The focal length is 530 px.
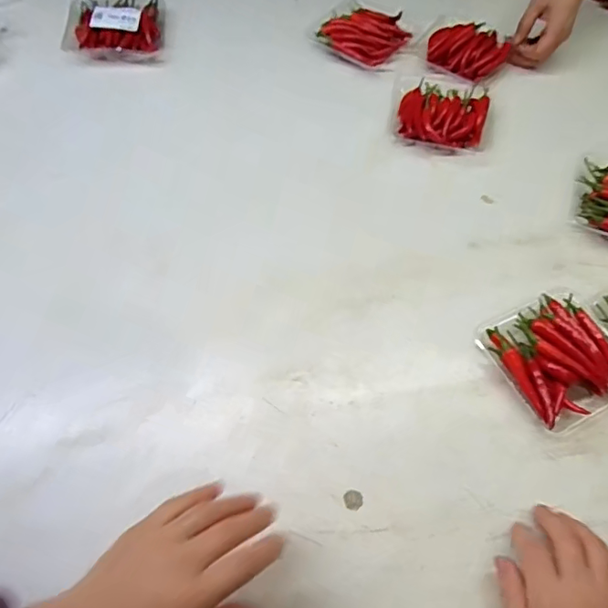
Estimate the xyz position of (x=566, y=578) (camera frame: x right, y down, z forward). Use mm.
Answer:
(189, 198, 361)

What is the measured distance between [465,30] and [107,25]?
0.490m

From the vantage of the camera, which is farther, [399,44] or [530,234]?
[399,44]

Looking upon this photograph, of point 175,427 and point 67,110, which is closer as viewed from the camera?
point 175,427

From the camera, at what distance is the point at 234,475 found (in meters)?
0.445

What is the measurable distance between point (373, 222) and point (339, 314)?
0.465 ft

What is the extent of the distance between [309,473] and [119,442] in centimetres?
17.0

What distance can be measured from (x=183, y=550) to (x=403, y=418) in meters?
0.228

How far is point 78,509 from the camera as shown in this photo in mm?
443

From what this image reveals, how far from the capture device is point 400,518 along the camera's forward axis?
43.3 centimetres

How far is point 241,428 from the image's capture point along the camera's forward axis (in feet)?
1.530

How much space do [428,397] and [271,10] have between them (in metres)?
0.651

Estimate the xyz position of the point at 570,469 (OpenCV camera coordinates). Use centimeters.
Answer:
(23.8, 14.8, 45.3)

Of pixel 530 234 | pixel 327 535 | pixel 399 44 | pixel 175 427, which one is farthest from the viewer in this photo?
pixel 399 44

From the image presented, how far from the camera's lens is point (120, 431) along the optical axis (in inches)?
18.65

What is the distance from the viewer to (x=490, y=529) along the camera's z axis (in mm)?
425

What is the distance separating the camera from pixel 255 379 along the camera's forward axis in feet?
1.608

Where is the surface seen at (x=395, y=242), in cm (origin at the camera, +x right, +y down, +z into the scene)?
(10.4, -6.9, 59.8)

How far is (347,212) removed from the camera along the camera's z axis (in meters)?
0.621

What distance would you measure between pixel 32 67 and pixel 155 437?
559mm

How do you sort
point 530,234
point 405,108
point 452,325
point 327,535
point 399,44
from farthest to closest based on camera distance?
1. point 399,44
2. point 405,108
3. point 530,234
4. point 452,325
5. point 327,535

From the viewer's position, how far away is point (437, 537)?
425 millimetres
